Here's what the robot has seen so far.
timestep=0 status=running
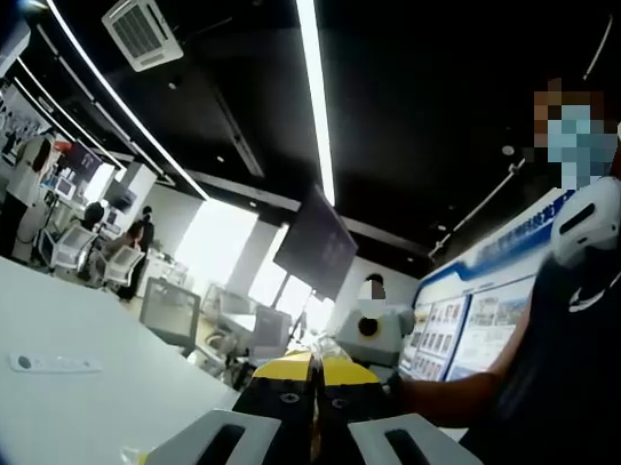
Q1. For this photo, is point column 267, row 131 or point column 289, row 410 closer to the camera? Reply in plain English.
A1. Out of point column 267, row 131 and point column 289, row 410, closest to the camera is point column 289, row 410.

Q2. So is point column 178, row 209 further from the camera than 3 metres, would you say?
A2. Yep

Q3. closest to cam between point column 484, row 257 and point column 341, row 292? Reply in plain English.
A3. Between point column 484, row 257 and point column 341, row 292, the one more in the foreground is point column 484, row 257.

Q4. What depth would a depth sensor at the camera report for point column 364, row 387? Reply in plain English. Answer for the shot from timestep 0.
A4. The camera's distance to point column 364, row 387 comes out to 0.07 metres.

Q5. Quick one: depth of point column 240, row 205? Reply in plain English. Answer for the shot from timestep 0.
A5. The distance from the camera to point column 240, row 205 is 5.30 metres.

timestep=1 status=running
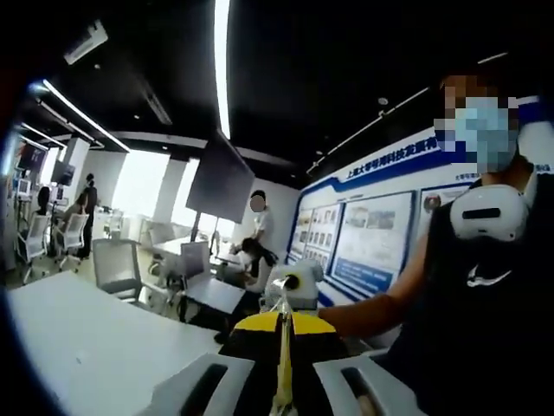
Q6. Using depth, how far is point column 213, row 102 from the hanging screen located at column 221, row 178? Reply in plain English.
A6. distance from point column 213, row 102 to the hanging screen located at column 221, row 178 is roughly 2.43 metres

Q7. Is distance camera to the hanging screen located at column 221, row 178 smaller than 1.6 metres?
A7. Yep

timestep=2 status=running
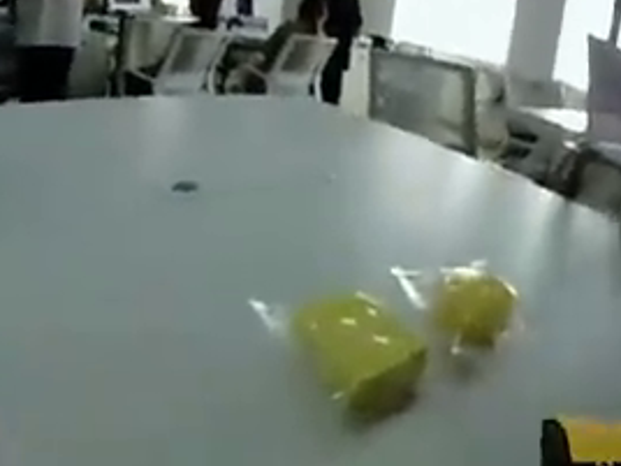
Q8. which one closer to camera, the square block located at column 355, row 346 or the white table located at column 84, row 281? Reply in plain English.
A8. Of the square block located at column 355, row 346 and the white table located at column 84, row 281, the one in front from the camera's view is the square block.

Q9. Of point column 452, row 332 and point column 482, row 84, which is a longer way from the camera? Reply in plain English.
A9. Looking at point column 452, row 332 and point column 482, row 84, the one further back is point column 482, row 84.

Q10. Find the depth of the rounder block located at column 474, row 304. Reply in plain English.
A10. Looking through the camera, the rounder block located at column 474, row 304 is about 0.44 metres away.

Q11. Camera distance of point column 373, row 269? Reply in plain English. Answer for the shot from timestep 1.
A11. Point column 373, row 269 is at a depth of 1.61 metres.

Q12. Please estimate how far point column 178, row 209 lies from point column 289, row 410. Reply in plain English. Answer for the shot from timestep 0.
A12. Between point column 178, row 209 and point column 289, row 410, the distance is 6.41 metres.

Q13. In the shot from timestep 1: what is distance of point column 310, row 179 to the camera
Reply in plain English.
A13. In camera coordinates, point column 310, row 179 has a depth of 4.04 metres.

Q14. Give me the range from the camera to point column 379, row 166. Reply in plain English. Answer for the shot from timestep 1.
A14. Relative to the camera, point column 379, row 166 sits at a depth of 1.86 metres.

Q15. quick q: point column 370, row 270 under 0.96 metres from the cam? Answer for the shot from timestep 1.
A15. Nope

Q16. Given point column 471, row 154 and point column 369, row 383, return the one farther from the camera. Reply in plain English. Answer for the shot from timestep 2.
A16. Of point column 471, row 154 and point column 369, row 383, the one sitting further away is point column 471, row 154.

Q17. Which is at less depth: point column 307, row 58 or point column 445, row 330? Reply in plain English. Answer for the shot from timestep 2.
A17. Of point column 307, row 58 and point column 445, row 330, nearest the camera position is point column 445, row 330.

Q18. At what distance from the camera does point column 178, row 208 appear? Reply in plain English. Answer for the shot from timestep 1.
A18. Point column 178, row 208 has a depth from the camera of 3.91 metres.

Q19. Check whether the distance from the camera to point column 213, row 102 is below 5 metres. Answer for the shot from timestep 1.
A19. Yep

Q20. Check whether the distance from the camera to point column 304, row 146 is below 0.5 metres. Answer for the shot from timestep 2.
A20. Nope

